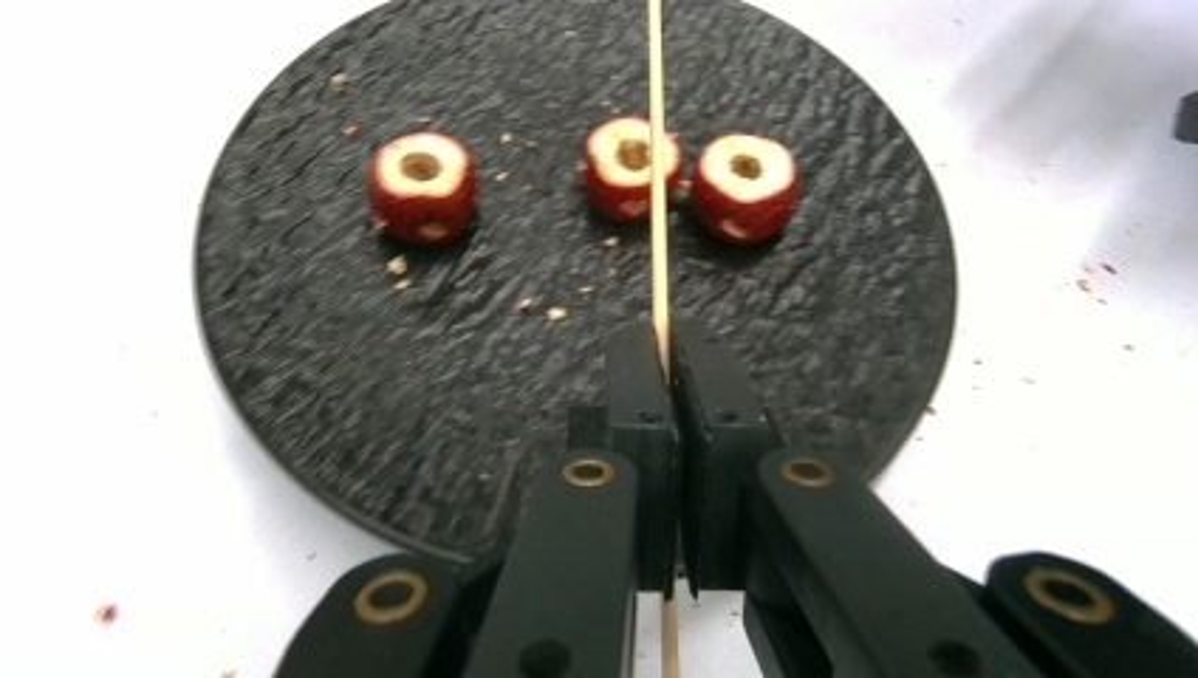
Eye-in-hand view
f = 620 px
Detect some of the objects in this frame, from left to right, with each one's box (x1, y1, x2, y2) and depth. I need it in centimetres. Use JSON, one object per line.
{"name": "black slate plate", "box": [198, 0, 955, 559], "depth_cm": 15.0}
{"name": "red cored fruit piece", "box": [367, 133, 478, 246], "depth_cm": 16.2}
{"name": "red cored fruit piece", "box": [582, 116, 681, 223], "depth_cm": 18.0}
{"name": "red cored fruit piece", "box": [689, 136, 802, 243], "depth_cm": 16.9}

